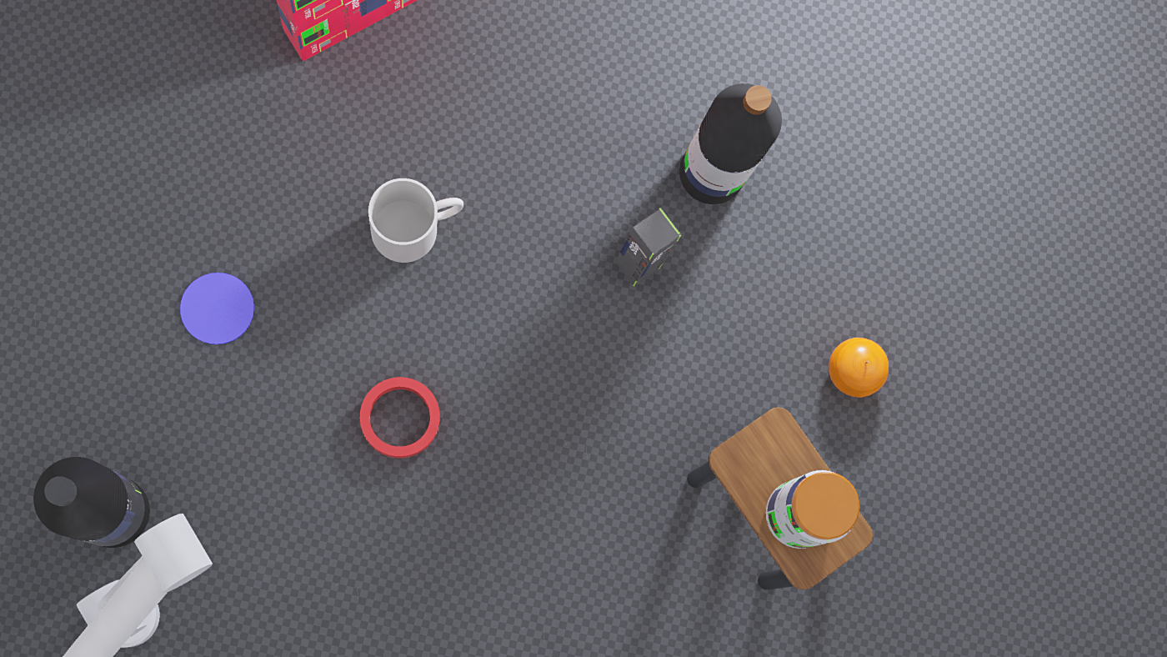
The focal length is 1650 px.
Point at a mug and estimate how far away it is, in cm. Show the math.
Location: (407, 218)
Opposite edges: (379, 250), (427, 189)
Size in the image = sqrt((427 - 379)^2 + (250 - 189)^2) = 78 px
Actual size ≈ 10.0 cm
Distance = focal length * actual size / size in the image = 1650 * 10.0 / 78 = 211.5 cm
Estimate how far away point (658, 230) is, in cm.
197.3
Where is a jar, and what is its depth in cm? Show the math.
Location: (813, 509)
Opposite edges: (804, 475), (821, 544)
Size in the image = sqrt((821 - 804)^2 + (544 - 475)^2) = 71 px
Actual size ≈ 7.6 cm
Distance = focal length * actual size / size in the image = 1650 * 7.6 / 71 = 176.6 cm
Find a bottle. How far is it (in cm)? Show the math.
Location: (730, 142)
Opposite edges: (700, 126), (760, 160)
Size in the image = sqrt((760 - 700)^2 + (160 - 126)^2) = 69 px
Actual size ≈ 8.4 cm
Distance = focal length * actual size / size in the image = 1650 * 8.4 / 69 = 200.9 cm
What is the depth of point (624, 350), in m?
2.134
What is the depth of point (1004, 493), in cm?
214.8
